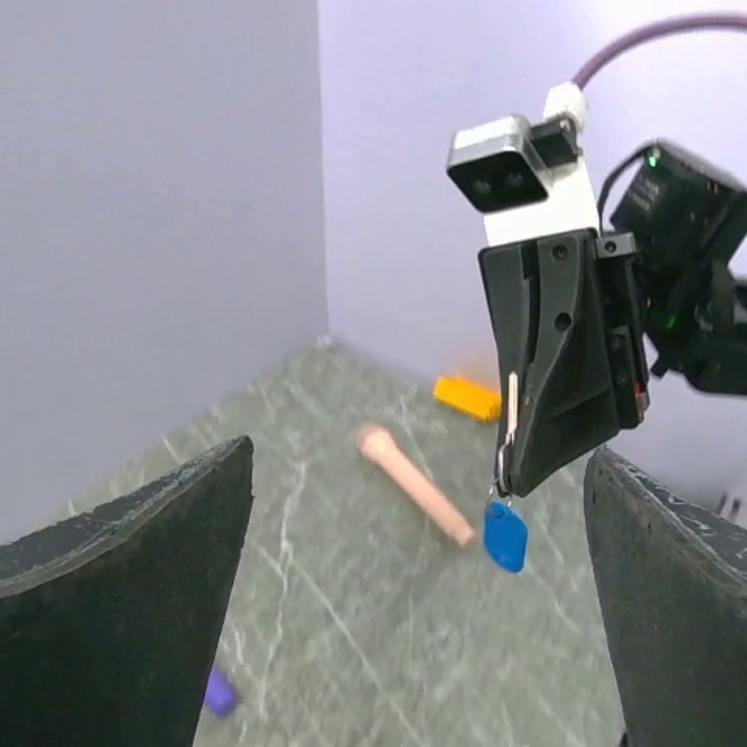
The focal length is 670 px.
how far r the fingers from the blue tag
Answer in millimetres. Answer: 158mm
